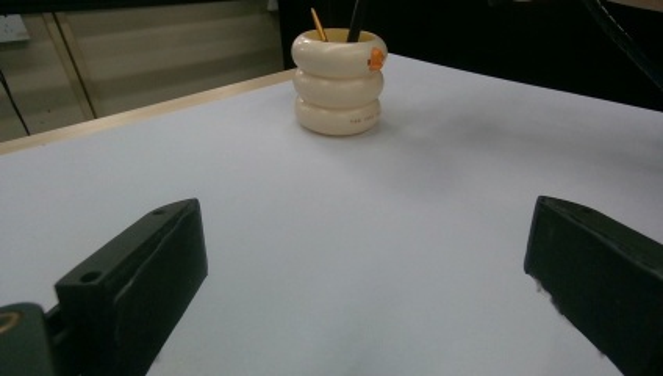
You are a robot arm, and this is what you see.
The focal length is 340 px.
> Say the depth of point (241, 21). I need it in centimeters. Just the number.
162.3
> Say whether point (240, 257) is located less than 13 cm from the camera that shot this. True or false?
false
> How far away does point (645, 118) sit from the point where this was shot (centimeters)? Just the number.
45.1
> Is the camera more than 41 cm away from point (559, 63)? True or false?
true
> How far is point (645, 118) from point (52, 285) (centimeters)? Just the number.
65.6
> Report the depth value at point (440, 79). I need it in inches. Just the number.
22.6
